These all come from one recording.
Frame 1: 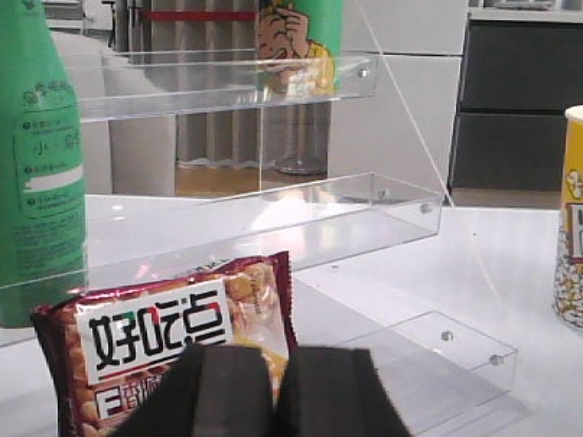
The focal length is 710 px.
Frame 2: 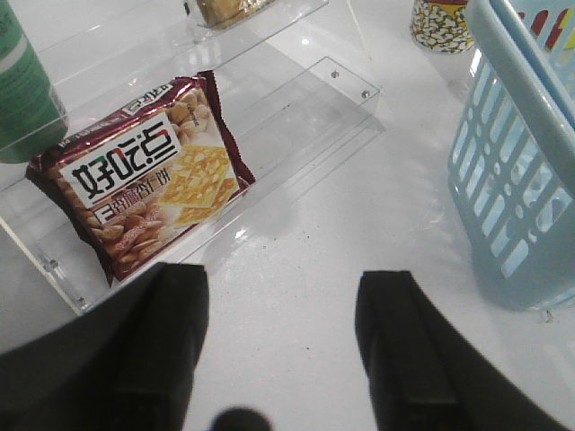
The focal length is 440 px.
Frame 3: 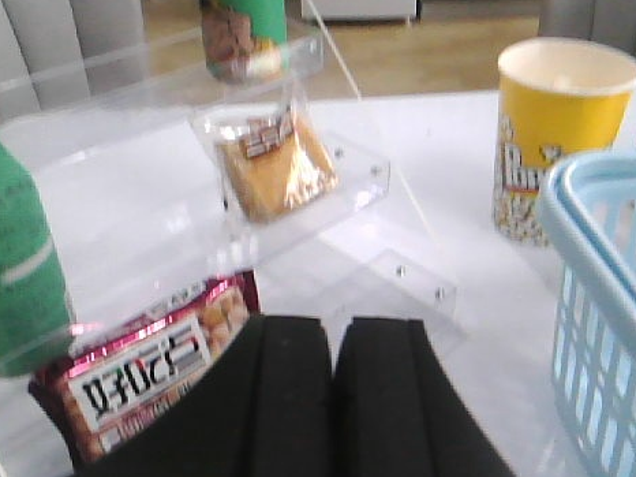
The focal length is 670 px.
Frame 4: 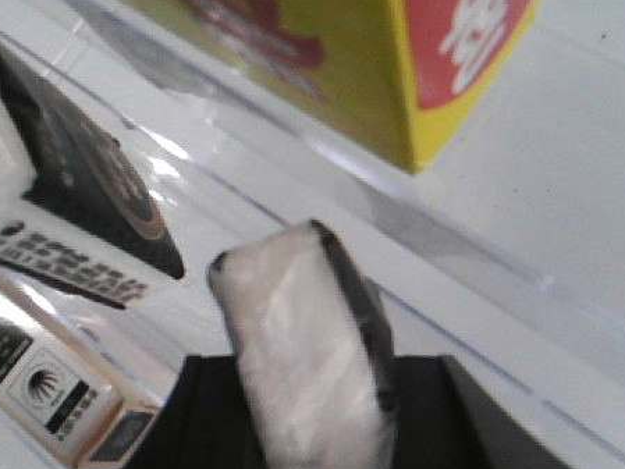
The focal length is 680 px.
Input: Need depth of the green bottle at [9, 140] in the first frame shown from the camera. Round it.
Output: 13 inches
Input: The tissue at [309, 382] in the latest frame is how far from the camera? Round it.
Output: 4 inches
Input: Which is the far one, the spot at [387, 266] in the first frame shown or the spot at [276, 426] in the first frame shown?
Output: The spot at [387, 266] in the first frame shown
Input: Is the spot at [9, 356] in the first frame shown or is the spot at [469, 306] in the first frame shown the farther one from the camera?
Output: The spot at [469, 306] in the first frame shown
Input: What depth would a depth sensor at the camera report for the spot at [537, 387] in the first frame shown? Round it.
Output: 20 inches
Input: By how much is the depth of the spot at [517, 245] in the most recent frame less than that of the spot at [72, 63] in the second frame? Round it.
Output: 11 inches
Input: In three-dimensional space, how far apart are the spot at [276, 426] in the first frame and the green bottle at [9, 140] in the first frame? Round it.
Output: 11 inches
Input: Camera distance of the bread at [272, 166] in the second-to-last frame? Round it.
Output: 19 inches
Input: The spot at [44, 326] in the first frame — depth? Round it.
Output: 13 inches
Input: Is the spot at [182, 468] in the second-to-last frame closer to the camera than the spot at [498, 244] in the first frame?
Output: Yes
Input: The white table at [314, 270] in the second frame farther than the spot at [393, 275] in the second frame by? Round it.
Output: 11 inches
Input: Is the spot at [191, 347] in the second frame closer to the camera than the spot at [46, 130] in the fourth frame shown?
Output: Yes
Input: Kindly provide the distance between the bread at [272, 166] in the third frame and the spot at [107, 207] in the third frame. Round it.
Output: 13 inches
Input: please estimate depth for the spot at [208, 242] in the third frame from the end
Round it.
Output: 15 inches
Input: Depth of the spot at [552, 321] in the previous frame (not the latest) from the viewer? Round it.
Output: 23 inches
